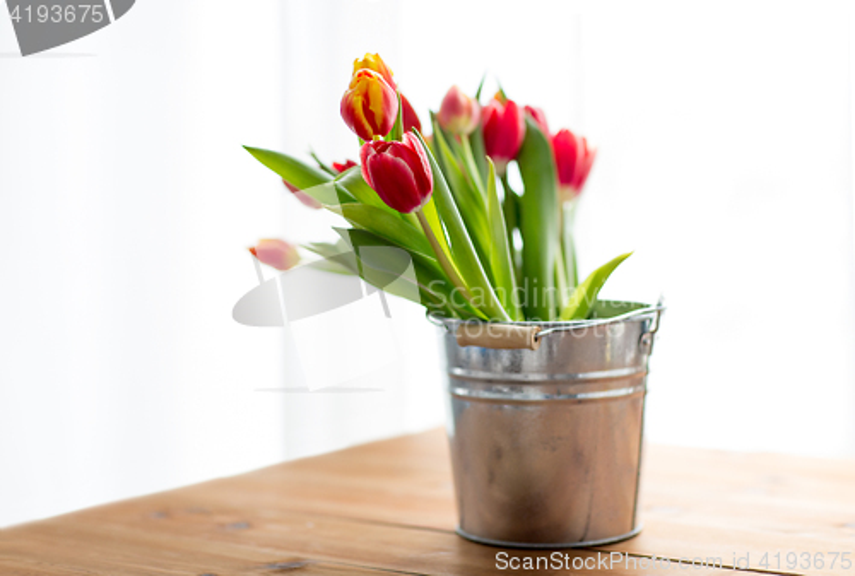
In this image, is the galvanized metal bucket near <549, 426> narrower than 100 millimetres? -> No
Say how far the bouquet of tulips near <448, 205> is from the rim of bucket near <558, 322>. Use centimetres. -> 10.9 centimetres
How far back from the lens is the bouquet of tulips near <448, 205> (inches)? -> 36.7 inches
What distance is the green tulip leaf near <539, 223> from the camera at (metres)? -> 1.006 metres
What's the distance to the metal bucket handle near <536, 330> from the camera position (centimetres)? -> 91.8 centimetres
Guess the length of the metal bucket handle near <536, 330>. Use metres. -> 0.155 metres
